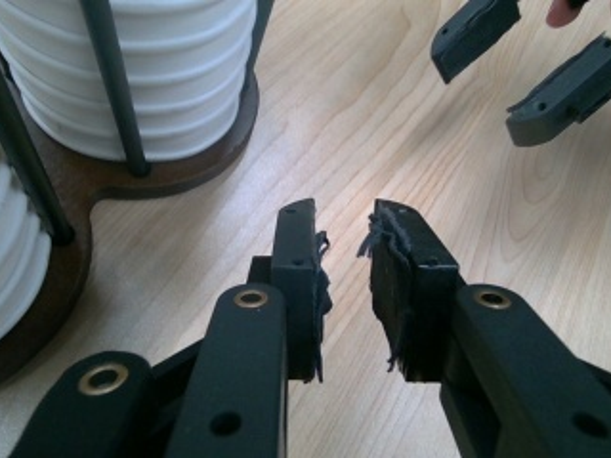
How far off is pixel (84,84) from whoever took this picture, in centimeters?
12.5 cm from the camera.
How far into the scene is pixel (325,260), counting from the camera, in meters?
I'd estimate 0.180 m.
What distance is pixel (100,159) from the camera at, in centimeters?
Estimated at 15.9 cm.
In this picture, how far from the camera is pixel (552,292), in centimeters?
20.7 cm or so.
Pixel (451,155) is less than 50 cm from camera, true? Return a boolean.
true
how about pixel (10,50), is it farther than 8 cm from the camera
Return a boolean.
true
